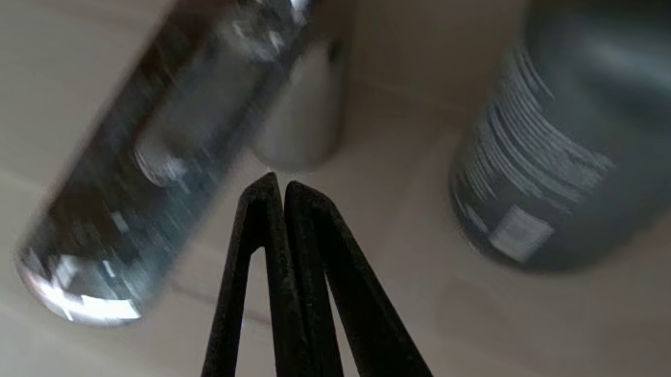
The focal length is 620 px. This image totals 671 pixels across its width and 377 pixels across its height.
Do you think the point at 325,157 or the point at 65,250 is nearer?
the point at 65,250

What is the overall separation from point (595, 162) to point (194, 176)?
0.376 ft

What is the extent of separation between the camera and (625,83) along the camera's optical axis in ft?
0.57

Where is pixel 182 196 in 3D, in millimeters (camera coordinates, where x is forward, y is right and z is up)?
(165, -42, -2)

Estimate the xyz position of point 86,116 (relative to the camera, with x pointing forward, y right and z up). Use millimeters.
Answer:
(294, -124, 36)

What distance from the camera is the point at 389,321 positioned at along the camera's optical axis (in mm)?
94

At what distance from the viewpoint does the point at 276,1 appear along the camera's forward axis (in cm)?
20.0

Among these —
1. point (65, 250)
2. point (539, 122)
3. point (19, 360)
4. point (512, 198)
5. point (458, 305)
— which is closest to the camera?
point (65, 250)

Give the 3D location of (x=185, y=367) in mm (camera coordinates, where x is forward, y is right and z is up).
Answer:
(328, -83, -100)

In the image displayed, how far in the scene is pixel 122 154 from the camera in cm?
16.0

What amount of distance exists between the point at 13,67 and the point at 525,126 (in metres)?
0.25

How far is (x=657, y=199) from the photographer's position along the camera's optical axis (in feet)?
0.66

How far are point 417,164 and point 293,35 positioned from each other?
103mm

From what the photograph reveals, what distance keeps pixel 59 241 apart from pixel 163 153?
37mm

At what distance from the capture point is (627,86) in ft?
0.57

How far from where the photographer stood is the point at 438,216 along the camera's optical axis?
0.28 metres

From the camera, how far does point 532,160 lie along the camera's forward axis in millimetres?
203

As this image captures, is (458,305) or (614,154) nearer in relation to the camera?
(614,154)

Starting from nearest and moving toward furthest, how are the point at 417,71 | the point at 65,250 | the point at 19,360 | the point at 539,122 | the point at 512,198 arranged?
the point at 65,250
the point at 539,122
the point at 512,198
the point at 417,71
the point at 19,360

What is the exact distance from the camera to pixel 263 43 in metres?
0.20

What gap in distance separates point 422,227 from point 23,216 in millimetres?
195

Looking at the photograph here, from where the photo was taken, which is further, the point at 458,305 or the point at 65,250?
the point at 458,305
